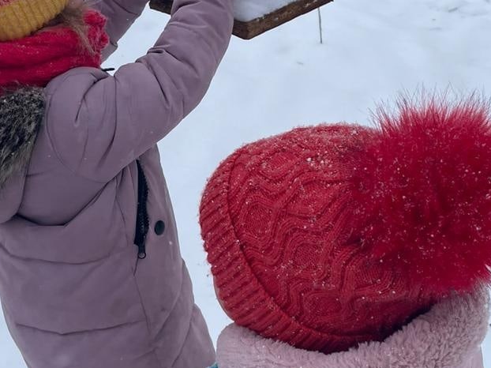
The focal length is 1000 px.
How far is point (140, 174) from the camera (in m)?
1.253
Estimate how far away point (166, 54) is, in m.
1.135
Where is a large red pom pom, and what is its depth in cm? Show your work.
Location: (446, 193)
Edges: (442, 294), (447, 104)
Apparent size = √((447 - 442)² + (294 - 104)²) = 190 px
Physical size ≈ 16.1 cm
Depth = focal length × physical size / apparent size = 1000 × 16.1 / 190 = 84.7 cm
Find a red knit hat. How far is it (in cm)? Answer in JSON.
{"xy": [367, 221], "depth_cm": 85.9}
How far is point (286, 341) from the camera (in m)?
0.919
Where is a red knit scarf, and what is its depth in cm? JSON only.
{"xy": [9, 56], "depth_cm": 109.5}
